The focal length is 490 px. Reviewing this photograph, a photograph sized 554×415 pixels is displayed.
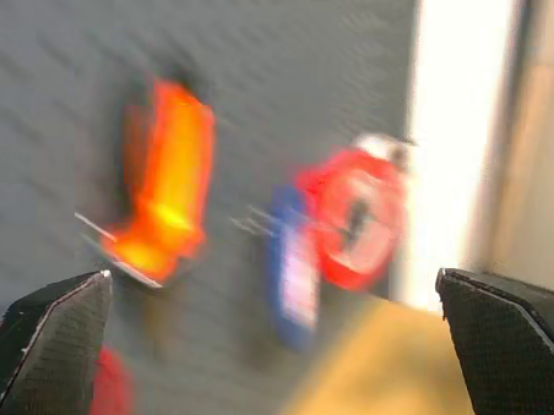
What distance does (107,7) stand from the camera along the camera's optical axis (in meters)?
0.251

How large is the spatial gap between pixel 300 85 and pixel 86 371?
0.387 metres

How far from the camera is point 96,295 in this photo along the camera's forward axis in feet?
0.301

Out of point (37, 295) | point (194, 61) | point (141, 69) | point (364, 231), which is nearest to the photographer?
point (37, 295)

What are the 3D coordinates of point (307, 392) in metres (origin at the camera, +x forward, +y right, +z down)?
(0.500, 0.032, 0.196)

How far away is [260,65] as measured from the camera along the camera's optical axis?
1.247ft

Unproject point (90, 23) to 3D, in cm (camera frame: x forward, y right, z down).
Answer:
(24.3, -9.5, -9.3)

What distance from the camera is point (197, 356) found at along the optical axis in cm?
36.4

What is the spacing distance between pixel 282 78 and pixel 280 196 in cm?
9.9

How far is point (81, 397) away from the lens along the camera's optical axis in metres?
0.080

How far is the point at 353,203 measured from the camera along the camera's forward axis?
0.473 meters

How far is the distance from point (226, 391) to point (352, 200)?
21.2cm

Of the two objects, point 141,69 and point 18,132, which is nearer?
point 18,132

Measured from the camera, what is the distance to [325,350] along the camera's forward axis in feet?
1.834

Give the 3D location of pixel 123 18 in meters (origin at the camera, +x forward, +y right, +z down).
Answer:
(0.260, -0.083, -0.101)

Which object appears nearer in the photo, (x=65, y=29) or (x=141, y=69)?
(x=65, y=29)

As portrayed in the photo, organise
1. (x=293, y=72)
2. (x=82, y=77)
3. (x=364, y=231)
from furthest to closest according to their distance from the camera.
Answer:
(x=364, y=231) > (x=293, y=72) > (x=82, y=77)

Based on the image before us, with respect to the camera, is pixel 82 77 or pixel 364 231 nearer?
pixel 82 77

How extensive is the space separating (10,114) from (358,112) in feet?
1.378

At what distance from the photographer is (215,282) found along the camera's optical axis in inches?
14.39

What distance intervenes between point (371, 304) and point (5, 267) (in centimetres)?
52.2

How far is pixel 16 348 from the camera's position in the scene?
0.207 ft

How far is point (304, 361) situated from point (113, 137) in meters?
0.378
